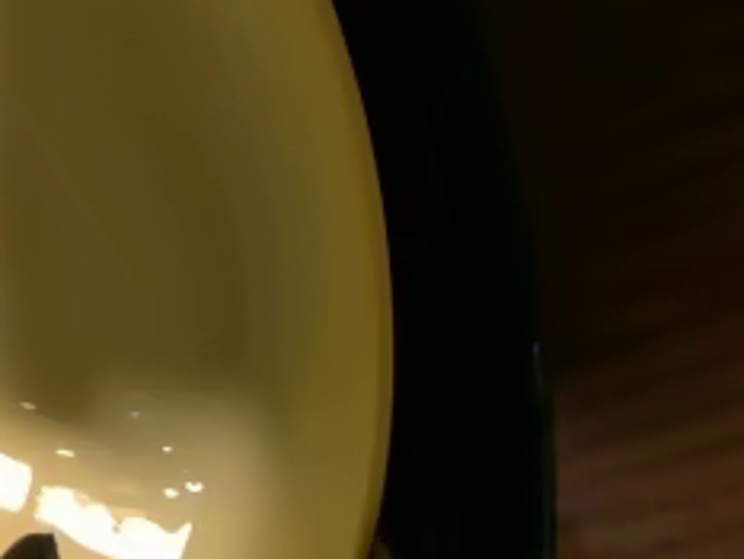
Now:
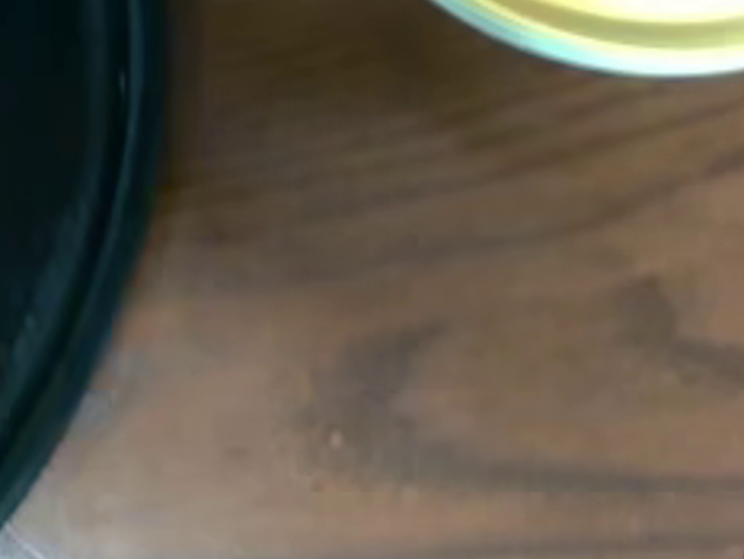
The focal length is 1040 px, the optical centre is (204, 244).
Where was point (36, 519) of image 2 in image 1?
out of view
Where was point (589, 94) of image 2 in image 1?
out of view
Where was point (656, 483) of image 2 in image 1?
out of view
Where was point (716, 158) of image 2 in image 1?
out of view
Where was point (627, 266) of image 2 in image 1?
out of view
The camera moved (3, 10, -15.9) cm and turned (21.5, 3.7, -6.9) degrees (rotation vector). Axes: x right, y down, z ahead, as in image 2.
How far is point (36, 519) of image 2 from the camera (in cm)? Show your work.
Match in image 1: out of view, so can't triangulate
Depth by eye ~ 24.8 cm
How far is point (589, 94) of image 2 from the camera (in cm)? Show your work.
Match in image 1: out of view, so can't triangulate
Depth by eye ~ 26.6 cm
